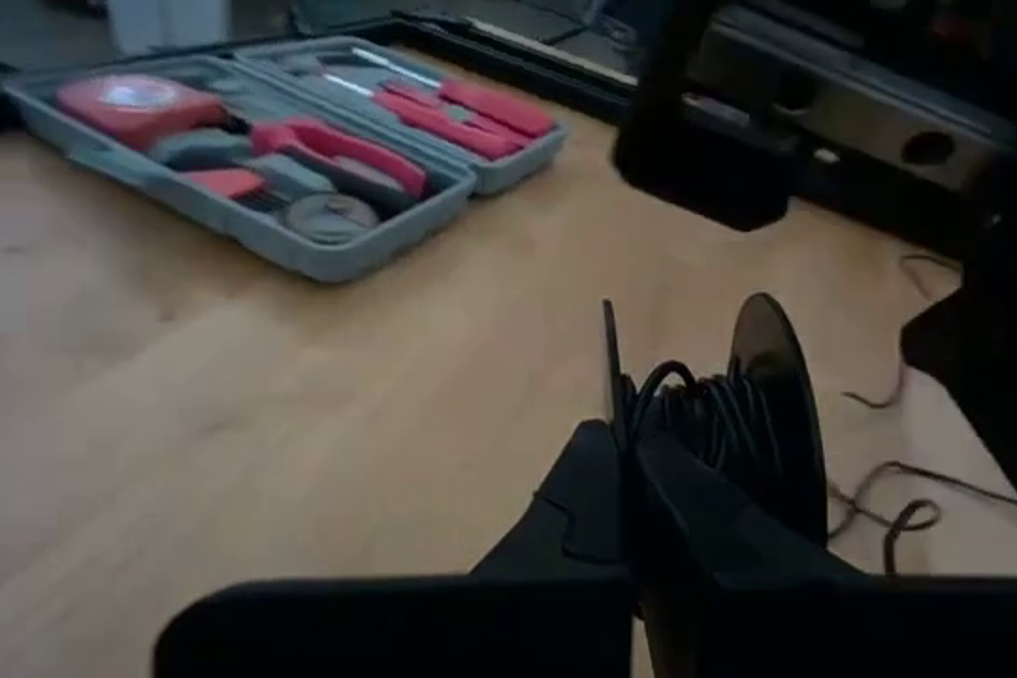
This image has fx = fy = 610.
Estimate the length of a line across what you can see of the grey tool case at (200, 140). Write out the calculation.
Actual size ≈ 21.0 cm
Edges: (44, 75), (429, 235)
Size in the image = sqrt((429 - 44)^2 + (235 - 75)^2) = 417 px
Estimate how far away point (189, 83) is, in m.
0.346
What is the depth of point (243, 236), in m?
0.266
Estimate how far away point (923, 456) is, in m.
0.294
